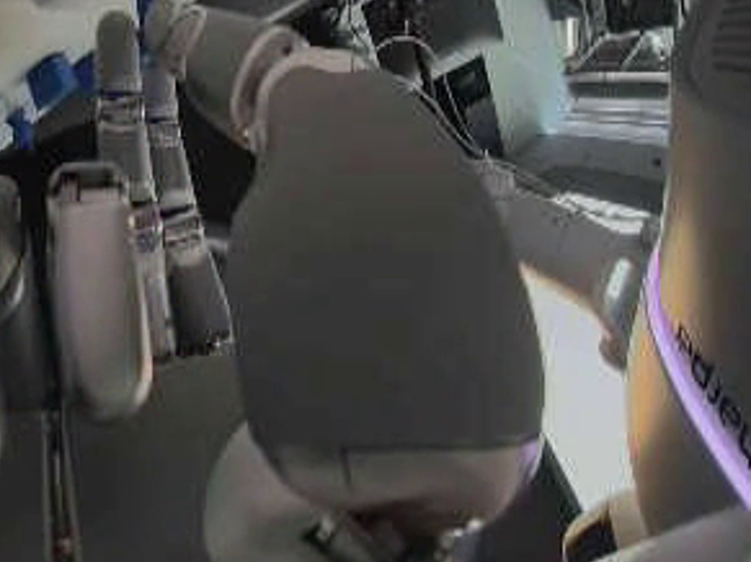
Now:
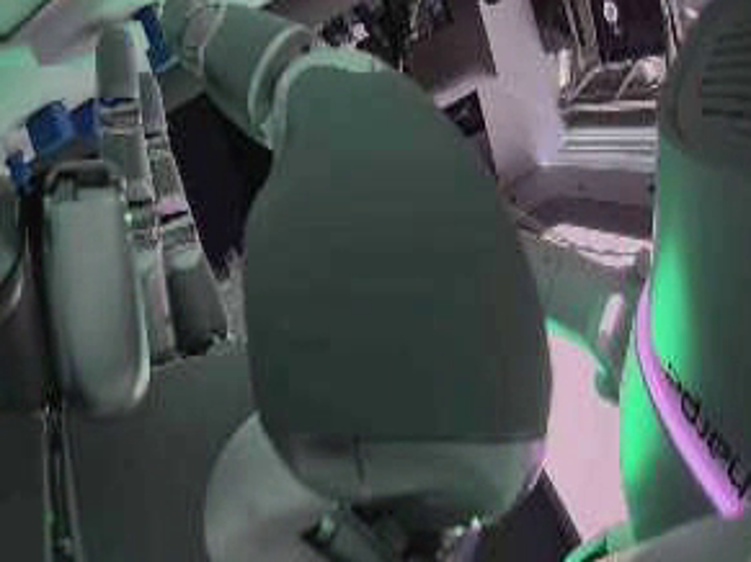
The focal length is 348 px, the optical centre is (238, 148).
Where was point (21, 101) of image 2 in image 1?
[22, 52]
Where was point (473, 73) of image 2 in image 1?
[480, 37]
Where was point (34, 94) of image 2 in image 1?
[35, 43]
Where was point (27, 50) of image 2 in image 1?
out of view
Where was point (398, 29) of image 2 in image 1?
out of view
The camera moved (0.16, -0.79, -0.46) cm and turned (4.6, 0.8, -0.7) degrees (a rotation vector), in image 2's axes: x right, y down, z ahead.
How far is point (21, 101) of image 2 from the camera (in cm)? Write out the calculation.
In image 1: (22, 52)
Lens distortion: too large to triangulate
Estimated depth ≈ 14.6 cm
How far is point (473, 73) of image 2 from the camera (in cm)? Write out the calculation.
In image 1: (480, 37)
Lens distortion: too large to triangulate
Estimated depth ≈ 129.4 cm
